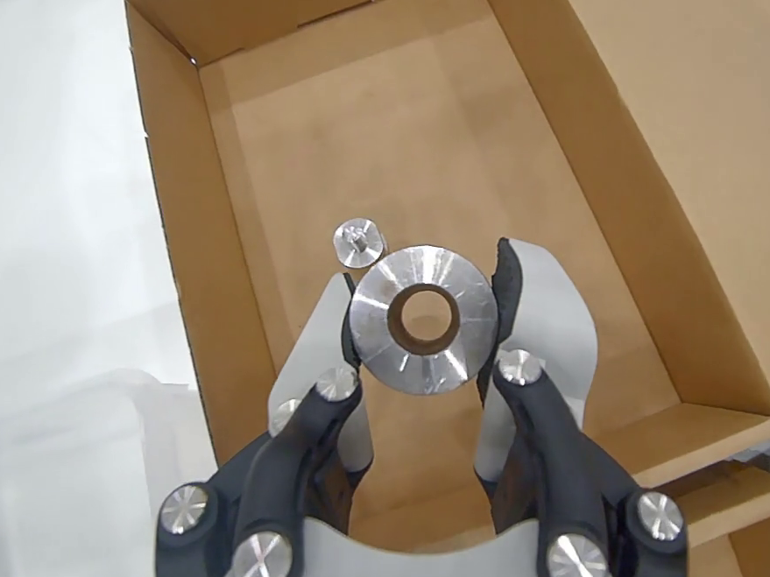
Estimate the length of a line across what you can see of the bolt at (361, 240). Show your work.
Physical size: about 2.3 cm
Edges: (337, 256), (379, 230)
Apparent size = sqrt((379 - 337)^2 + (256 - 230)^2) = 49 px
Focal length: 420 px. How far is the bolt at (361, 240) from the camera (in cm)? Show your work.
Depth = focal length * physical size / apparent size = 420 * 2.3 / 49 = 19.7 cm
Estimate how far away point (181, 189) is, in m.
0.211
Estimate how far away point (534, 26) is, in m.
0.234
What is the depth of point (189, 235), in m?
0.203
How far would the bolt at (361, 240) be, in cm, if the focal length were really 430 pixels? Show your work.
Depth = focal length * physical size / apparent size = 430 * 2.3 / 49 = 20.2 cm
